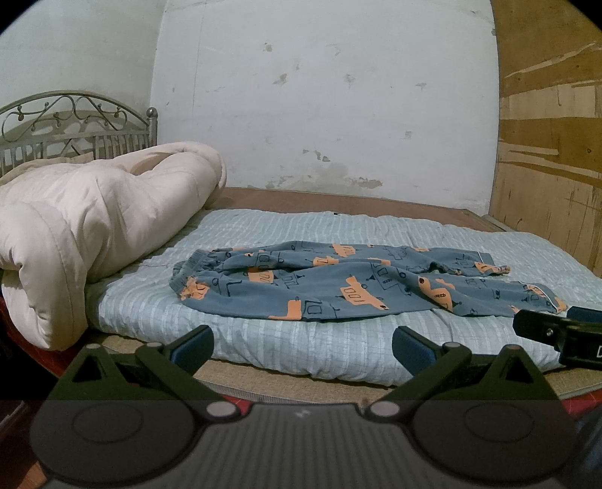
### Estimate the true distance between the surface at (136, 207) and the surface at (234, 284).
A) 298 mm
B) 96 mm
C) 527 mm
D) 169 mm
A

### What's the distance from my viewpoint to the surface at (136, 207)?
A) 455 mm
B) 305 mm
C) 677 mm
A

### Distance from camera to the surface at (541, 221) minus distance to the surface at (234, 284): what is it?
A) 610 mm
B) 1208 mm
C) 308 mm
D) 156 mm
A

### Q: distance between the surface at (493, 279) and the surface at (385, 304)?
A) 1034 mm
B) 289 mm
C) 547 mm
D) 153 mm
B

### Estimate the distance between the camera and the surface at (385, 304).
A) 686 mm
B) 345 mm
B

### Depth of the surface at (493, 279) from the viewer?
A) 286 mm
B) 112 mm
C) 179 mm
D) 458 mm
D

